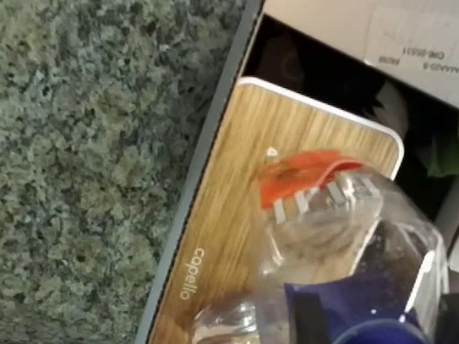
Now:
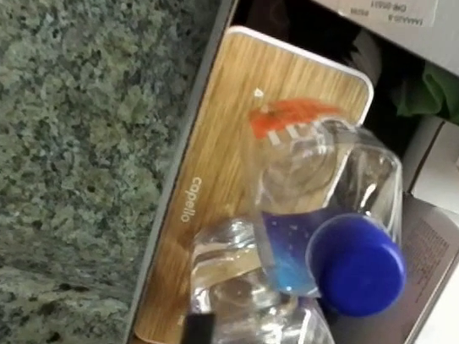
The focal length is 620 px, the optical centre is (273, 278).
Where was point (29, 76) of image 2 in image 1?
[15, 136]
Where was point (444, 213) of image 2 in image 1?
out of view
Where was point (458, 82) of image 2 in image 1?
out of view
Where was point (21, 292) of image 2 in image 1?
out of view
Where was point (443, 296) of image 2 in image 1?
out of view
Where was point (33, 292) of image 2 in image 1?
out of view
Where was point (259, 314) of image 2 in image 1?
out of view
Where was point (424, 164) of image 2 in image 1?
out of view
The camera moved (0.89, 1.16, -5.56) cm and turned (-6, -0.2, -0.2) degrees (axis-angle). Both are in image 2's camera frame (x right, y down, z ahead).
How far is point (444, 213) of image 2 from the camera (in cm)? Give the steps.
Match in image 1: out of view, so can't triangulate
Depth ≈ 37.9 cm
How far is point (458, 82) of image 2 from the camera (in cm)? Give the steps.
Match in image 1: out of view, so can't triangulate
Depth ≈ 38.0 cm
